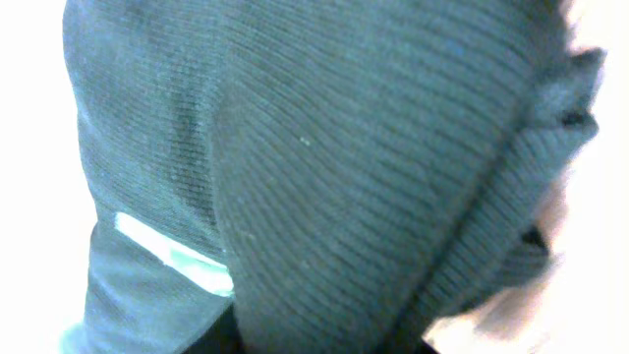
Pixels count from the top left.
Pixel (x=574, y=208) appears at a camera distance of 8 cm.
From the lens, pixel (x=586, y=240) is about 8 cm away.
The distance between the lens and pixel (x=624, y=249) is 7 cm.
